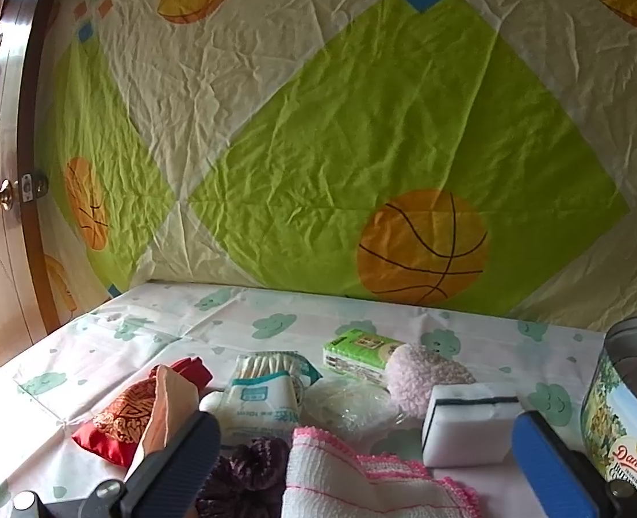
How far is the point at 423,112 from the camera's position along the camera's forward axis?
1.075 feet

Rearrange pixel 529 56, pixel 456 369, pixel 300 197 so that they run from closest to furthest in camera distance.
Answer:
pixel 456 369 → pixel 529 56 → pixel 300 197

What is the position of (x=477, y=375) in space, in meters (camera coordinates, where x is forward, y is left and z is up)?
(0.282, -0.144, -0.104)

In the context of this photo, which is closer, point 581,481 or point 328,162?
point 581,481

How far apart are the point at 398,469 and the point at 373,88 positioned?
1.128 ft

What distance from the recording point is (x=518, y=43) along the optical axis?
27.2 cm

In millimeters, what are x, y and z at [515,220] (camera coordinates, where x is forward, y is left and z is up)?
(331, -206, 47)

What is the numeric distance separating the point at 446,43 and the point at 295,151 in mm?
204

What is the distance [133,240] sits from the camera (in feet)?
1.663

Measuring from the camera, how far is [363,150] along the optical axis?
0.360 meters

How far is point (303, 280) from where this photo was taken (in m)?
0.446

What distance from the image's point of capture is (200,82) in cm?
39.8

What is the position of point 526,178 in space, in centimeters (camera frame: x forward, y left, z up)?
(31.1, -20.9, 9.1)

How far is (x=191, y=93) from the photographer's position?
406 mm

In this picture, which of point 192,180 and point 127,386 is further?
point 192,180

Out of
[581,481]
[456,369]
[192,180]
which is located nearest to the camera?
[581,481]

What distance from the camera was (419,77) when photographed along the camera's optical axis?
12.54 inches

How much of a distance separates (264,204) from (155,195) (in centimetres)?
18.1

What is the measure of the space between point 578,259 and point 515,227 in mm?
95

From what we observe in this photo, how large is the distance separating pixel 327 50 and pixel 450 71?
132mm

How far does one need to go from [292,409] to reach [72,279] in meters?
0.710

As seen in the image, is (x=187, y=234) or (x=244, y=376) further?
(x=187, y=234)

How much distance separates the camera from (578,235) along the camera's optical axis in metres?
0.315
